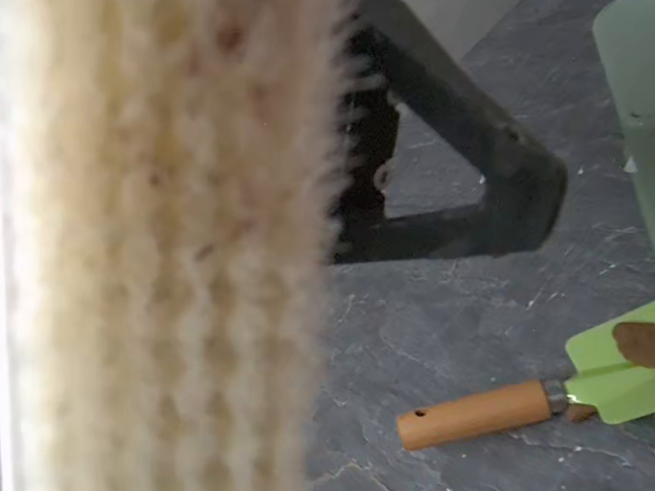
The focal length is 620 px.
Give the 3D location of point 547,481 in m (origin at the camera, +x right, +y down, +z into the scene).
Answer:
(0.114, 0.121, 0.367)

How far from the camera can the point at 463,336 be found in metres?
0.46

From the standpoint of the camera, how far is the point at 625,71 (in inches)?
15.21

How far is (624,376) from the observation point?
379 millimetres

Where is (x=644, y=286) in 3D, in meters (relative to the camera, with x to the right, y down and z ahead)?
(0.171, 0.026, 0.418)

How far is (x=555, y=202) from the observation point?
0.14 metres

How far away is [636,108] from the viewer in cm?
36.7

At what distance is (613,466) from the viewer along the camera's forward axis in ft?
1.17

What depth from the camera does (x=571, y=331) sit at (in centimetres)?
42.1

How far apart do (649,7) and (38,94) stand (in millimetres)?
408

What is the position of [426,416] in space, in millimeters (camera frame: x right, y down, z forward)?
(56, 96, 390)

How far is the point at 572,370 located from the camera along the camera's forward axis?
15.93 inches

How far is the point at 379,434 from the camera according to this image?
443 millimetres
